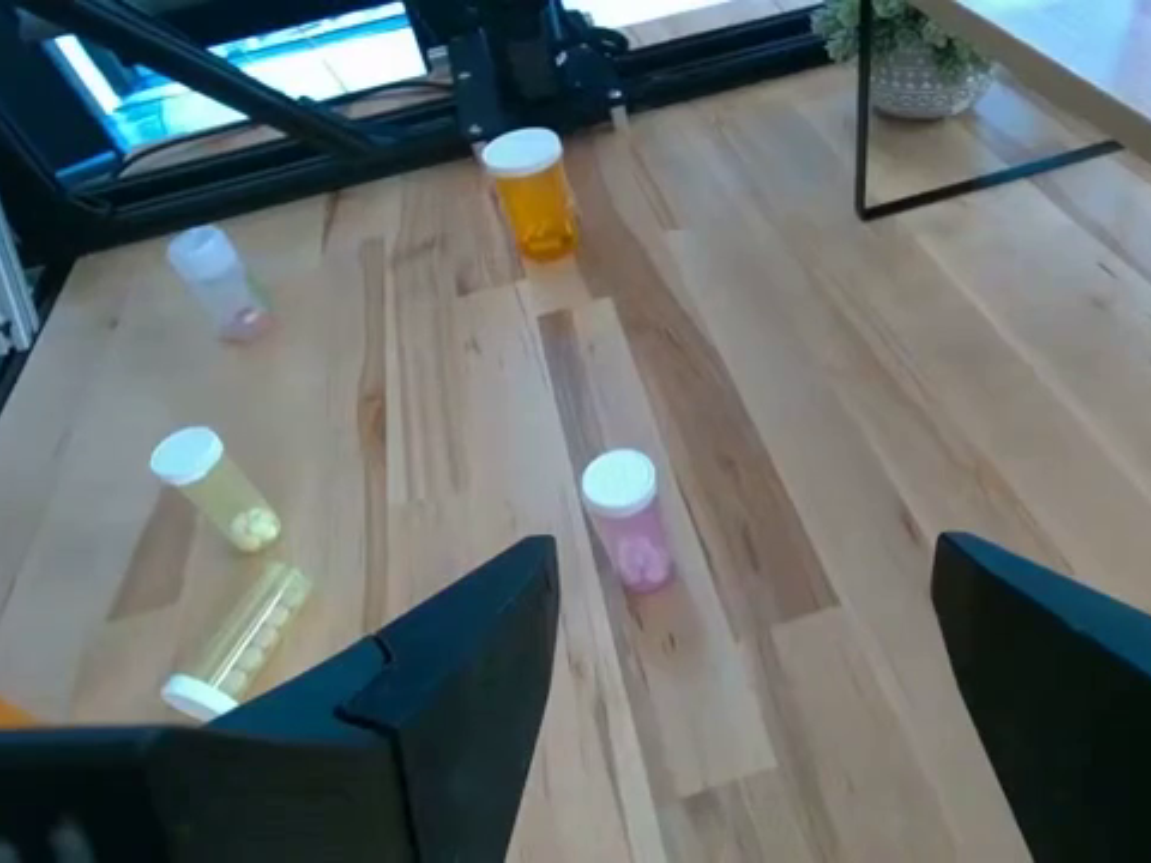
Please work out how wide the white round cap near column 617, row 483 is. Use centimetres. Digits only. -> 2.7
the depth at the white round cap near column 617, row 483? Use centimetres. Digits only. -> 27.5
